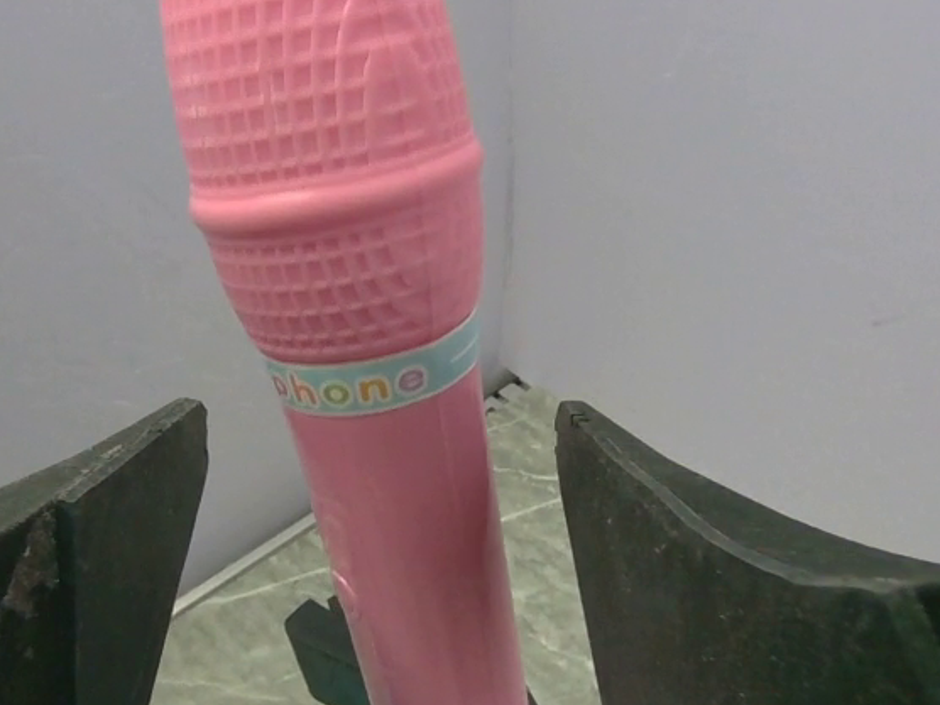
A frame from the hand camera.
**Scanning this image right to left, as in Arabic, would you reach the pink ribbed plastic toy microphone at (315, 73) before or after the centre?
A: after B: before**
A: after

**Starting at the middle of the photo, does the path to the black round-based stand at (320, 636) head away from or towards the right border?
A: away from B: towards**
A: away from

